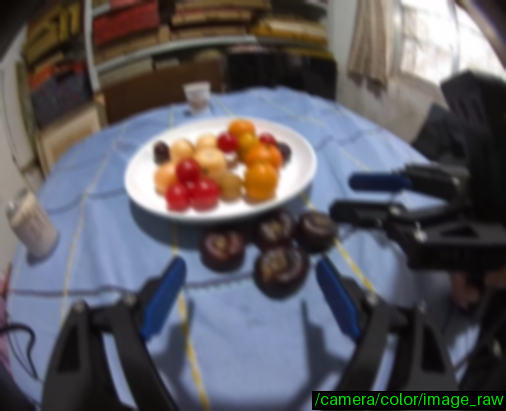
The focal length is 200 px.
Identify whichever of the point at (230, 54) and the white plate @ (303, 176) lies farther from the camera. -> point at (230, 54)
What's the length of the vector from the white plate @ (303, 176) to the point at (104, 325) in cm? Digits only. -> 22.1
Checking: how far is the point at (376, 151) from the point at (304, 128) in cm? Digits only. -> 16.1
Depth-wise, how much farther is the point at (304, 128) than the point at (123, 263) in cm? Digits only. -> 22.0
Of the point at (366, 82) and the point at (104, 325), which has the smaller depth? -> point at (104, 325)
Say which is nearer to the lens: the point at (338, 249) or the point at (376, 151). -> point at (338, 249)
